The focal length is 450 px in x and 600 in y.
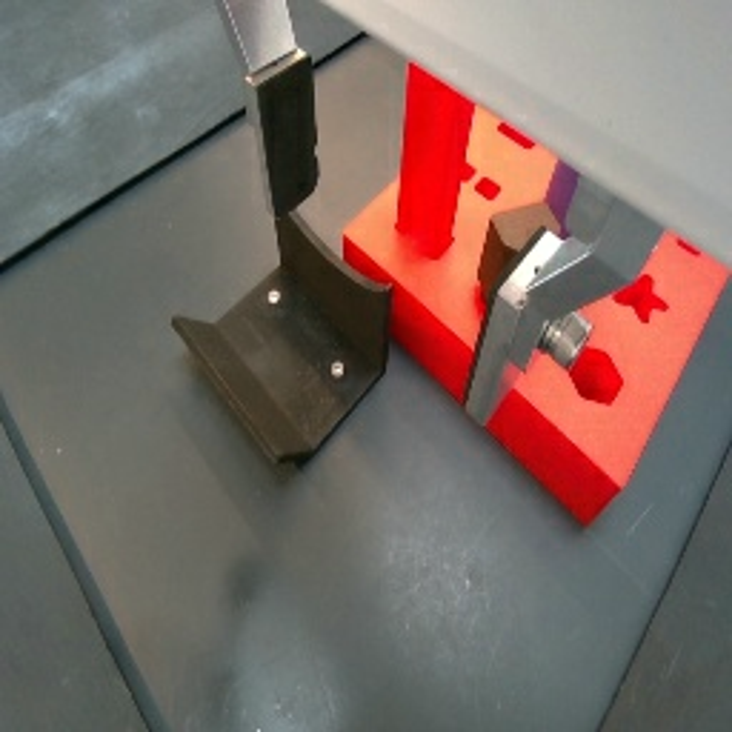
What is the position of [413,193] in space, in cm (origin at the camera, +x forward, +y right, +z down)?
(31.8, 4.0, -9.3)

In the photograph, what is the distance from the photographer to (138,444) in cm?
32.3

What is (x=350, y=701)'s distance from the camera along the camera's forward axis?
25.4 centimetres

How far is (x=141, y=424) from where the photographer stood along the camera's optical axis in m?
0.330

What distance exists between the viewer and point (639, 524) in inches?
11.74

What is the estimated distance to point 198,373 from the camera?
0.349m

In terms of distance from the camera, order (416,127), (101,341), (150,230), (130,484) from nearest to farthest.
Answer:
(416,127) < (130,484) < (101,341) < (150,230)

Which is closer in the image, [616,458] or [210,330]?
[616,458]

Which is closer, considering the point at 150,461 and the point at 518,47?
the point at 518,47

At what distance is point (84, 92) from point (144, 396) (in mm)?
244

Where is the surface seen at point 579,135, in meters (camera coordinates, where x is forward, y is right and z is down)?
(0.068, 0.034, -0.026)

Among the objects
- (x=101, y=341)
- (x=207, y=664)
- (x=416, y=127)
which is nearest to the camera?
(x=207, y=664)

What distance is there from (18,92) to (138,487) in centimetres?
30.2

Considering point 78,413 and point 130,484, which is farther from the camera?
point 78,413

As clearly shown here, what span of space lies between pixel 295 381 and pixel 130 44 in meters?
0.318

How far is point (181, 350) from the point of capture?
35.9 centimetres

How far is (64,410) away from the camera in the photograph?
1.096 feet

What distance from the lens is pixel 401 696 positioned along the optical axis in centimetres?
25.6

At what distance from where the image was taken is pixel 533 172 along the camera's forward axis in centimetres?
37.7

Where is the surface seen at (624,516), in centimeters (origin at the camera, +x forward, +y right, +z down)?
(30.1, 18.2, 7.7)

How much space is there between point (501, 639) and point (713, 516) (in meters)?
0.154

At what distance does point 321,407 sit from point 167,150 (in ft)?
0.922

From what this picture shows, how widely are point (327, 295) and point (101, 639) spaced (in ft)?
0.733
